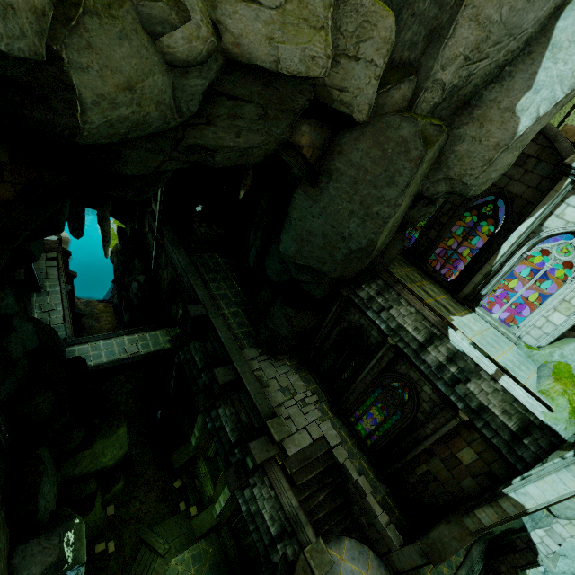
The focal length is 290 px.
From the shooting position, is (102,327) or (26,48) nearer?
(26,48)

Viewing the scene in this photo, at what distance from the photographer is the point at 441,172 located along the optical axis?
9.78m

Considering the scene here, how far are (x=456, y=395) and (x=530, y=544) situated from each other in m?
8.32

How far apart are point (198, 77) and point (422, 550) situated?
15.8 m

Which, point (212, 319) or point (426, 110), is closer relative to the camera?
point (426, 110)

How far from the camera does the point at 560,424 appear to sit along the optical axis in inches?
361

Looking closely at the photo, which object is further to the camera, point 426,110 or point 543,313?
point 543,313

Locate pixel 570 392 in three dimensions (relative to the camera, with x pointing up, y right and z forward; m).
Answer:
(-3.49, 9.46, 9.59)

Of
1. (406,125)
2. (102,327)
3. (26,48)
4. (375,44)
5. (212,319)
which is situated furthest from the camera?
(102,327)

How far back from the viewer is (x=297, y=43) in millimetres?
5551

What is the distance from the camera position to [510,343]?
12031mm

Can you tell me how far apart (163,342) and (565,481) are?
23515 mm

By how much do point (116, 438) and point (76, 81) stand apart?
18.4 meters

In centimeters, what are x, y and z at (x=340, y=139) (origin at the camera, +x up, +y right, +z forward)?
(468, 169, 910)

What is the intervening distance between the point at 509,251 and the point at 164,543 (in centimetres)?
2280

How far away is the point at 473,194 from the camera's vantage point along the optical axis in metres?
10.1

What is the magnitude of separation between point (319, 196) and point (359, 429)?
39.0 feet

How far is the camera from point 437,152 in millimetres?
9070

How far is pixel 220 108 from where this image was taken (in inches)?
262

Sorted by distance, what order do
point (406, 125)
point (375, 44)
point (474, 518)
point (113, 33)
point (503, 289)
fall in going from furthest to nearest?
point (503, 289)
point (474, 518)
point (406, 125)
point (375, 44)
point (113, 33)

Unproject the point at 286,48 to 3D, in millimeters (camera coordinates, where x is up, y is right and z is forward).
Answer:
(4596, -26, 5539)

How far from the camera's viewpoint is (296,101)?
7238 millimetres

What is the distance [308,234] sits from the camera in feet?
37.6
